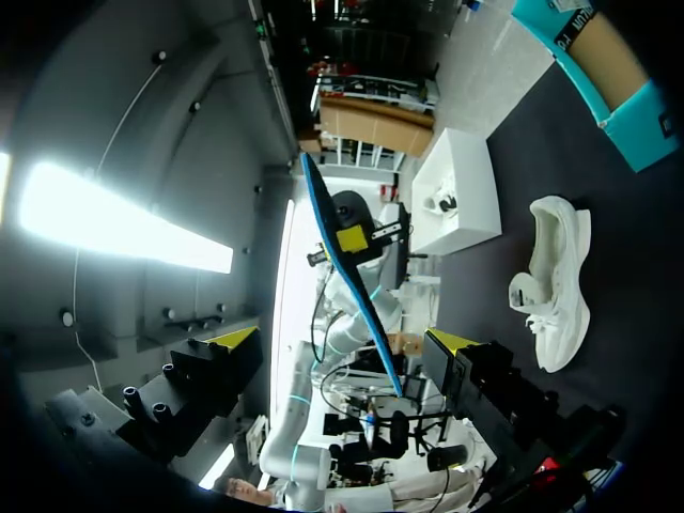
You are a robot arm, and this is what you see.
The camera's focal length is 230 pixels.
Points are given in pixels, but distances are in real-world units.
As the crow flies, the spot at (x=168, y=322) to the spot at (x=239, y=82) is 3.731 metres.
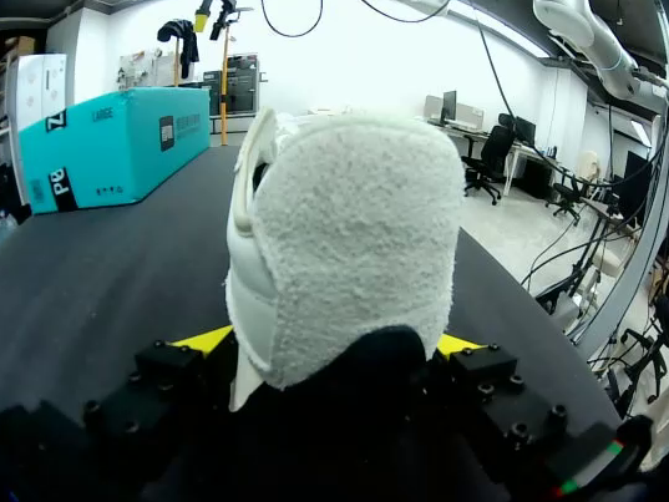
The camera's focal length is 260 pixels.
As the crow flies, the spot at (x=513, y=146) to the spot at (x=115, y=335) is 3.846 metres.
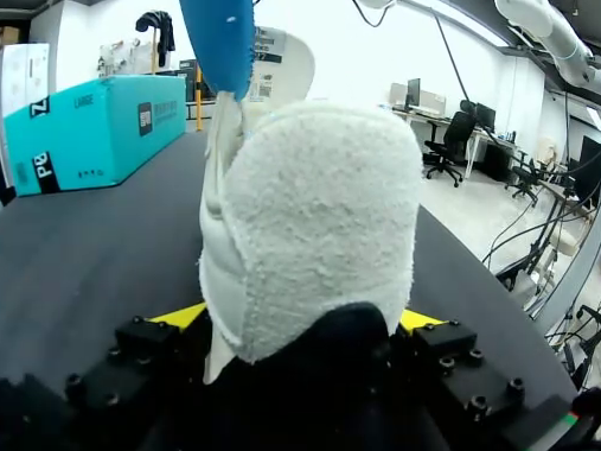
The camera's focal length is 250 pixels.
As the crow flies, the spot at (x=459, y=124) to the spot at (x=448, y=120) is 0.803 metres.
